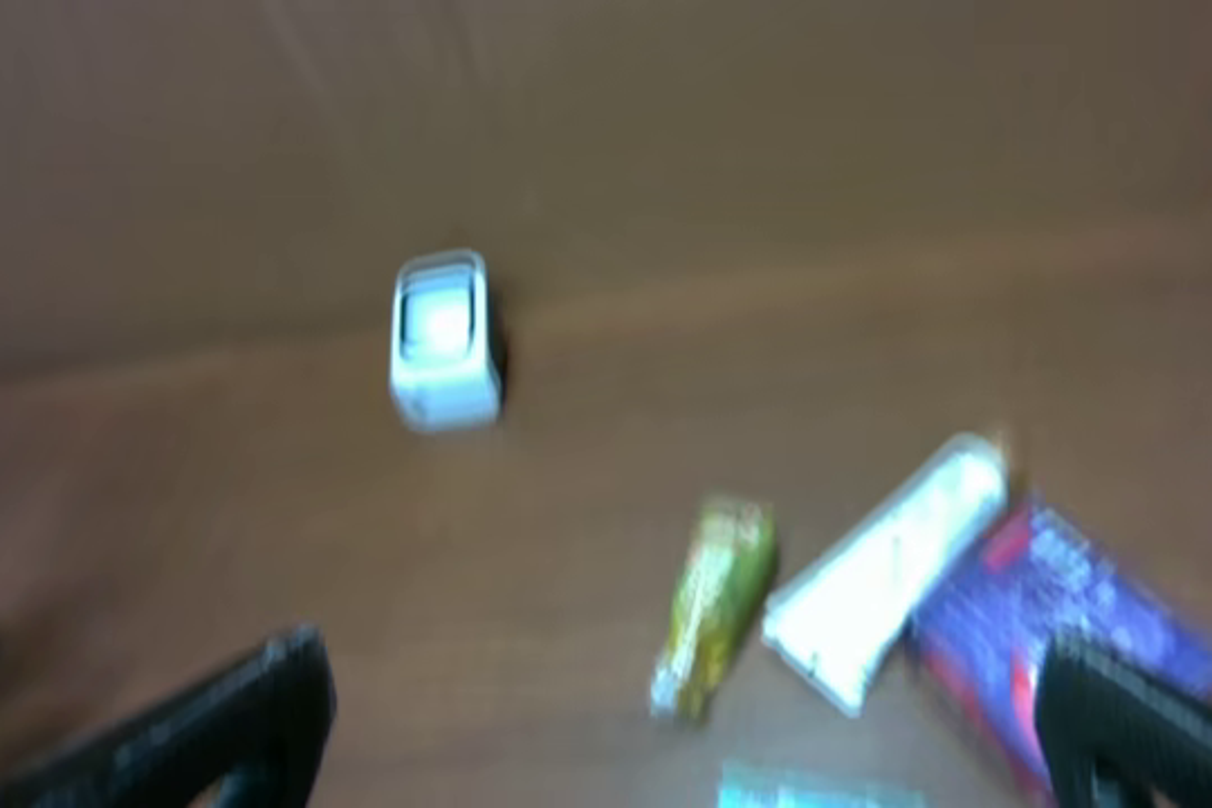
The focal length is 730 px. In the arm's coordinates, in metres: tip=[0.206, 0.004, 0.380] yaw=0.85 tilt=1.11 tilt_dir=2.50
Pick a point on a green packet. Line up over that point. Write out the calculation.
Green packet: at (735, 542)
Going straight down, the gripper lands: below the image
Gap right in the image ≈ -0.022 m
Gap up in the image ≈ 0.201 m
Image right, in the arm's axes = (cos(yaw), sin(yaw)) = (cos(0.85), sin(0.85)) = (0.660, 0.751)
Image up, in the arm's axes = (-sin(yaw), cos(yaw)) = (-0.751, 0.660)
Move = gap right × image right + gap up × image up = -0.022 × (0.660, 0.751) + 0.201 × (-0.751, 0.660) = (-0.165, 0.116) m
Goal = tip + move = (0.206, 0.004) + (-0.165, 0.116) = (0.041, 0.120) m
Distance to move = √((-0.165)² + 0.116²) = 0.202 m
Lined up before the move (within 0.02 m)? 0.202 ≥ 0.02, so no
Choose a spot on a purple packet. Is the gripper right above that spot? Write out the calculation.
Purple packet: at (1033, 586)
Going straight down, the gripper lands: below the image
Gap right in the image ≈ 0.154 m
Gap up in the image ≈ 0.152 m
Image right, in the arm's axes = (cos(yaw), sin(yaw)) = (cos(0.85), sin(0.85)) = (0.660, 0.751)
Image up, in the arm's axes = (-sin(yaw), cos(yaw)) = (-0.751, 0.660)
Move = gap right × image right + gap up × image up = 0.154 × (0.660, 0.751) + 0.152 × (-0.751, 0.660) = (-0.013, 0.216) m
Goal = tip + move = (0.206, 0.004) + (-0.013, 0.216) = (0.193, 0.220) m
Distance to move = √((-0.013)² + 0.216²) = 0.216 m
Lined up (within 0.02 m)? 0.216 ≥ 0.02, so no
